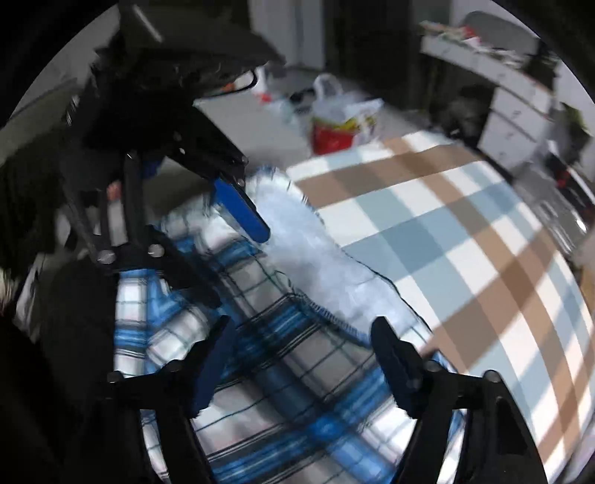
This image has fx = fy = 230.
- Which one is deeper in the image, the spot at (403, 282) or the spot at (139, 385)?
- The spot at (403, 282)
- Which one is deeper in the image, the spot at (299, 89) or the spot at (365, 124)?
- The spot at (299, 89)
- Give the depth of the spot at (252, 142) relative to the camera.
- 12.5 inches
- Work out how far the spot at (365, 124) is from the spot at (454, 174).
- 27.1 inches
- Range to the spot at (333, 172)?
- 11.7 inches
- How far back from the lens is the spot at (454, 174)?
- 12.2 inches
